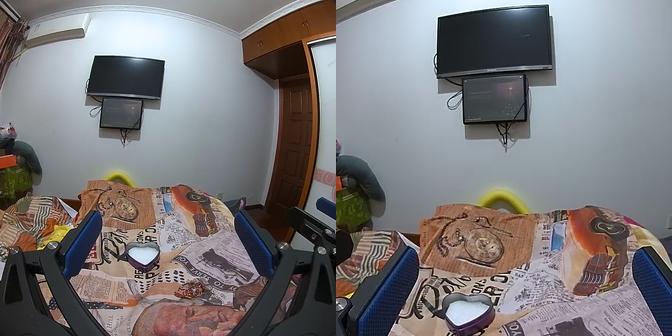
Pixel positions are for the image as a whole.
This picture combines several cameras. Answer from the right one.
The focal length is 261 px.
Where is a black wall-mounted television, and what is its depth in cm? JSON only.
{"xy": [495, 40], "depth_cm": 142.3}
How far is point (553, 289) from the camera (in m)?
0.507
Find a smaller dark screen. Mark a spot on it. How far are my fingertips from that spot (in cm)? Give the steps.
Where the fingertips would meet: pixel (524, 249), depth ≈ 12.9 cm
Smaller dark screen: pixel (495, 100), depth ≈ 149.1 cm
Forward = object depth - fingertip depth = 149.1 - 12.9 = 136.2 cm
Right of the fingertips ≈ -16.5 cm
Down from the fingertips ≈ -49.5 cm
Straight-line distance = sqrt(forward^2 + right^2 + down^2) = sqrt(136.2^2 + (-16.5)^2 + (-49.5)^2) = 145.9 cm
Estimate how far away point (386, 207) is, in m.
1.773
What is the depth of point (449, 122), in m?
1.618
